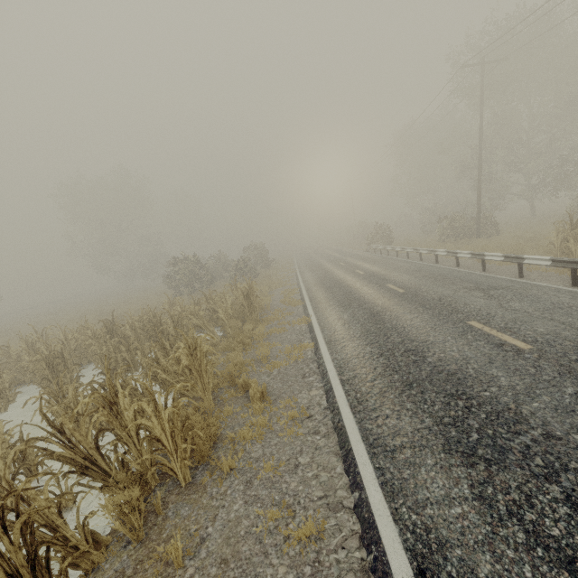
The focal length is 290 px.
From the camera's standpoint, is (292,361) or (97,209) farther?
(97,209)

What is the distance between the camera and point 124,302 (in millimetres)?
28562

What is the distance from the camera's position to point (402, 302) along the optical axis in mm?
9875

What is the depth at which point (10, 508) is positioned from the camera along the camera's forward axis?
3.29 meters

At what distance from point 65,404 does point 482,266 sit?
15.0m

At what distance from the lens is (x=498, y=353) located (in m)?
5.44

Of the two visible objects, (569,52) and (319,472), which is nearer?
(319,472)

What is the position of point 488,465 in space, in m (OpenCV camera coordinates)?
(2.26, 2.00, 3.28)

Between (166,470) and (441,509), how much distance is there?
3.48 m

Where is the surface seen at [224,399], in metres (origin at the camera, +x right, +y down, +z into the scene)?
(-1.41, 2.41, 6.30)

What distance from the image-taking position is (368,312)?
956cm

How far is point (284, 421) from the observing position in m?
5.03

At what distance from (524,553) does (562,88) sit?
104 feet

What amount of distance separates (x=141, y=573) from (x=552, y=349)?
22.9ft

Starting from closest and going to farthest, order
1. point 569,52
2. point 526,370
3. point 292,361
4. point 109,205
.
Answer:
point 526,370, point 292,361, point 569,52, point 109,205

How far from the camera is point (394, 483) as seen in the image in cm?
336

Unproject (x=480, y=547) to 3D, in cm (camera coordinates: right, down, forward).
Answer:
(168, 228, 255)

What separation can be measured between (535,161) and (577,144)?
10.2 feet

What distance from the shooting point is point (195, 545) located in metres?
3.31

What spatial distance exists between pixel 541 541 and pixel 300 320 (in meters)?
8.64

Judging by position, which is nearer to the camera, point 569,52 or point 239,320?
point 239,320

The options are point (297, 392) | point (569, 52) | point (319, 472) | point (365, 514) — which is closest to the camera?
point (365, 514)
